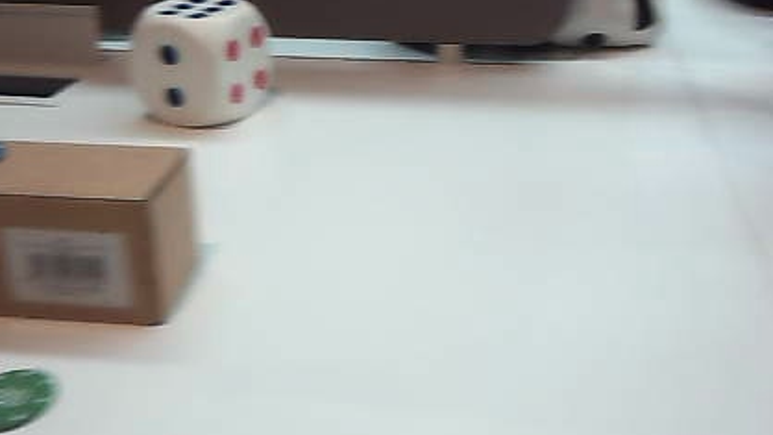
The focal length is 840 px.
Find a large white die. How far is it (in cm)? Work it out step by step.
Pixel: (202, 69)
Endpoints: (132, 60), (270, 60)
Size in pixels = 270 − 132 = 138 px
Physical size ≈ 10.5 cm
Depth = focal length × physical size ÷ size in pixels = 840 × 10.5 ÷ 138 = 63.9 cm
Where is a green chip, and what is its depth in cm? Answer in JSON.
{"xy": [10, 400], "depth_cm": 35.9}
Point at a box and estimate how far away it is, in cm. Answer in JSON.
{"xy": [67, 230], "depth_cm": 39.1}
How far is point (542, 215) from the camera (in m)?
0.500
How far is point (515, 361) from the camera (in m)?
0.378
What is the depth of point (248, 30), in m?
0.635
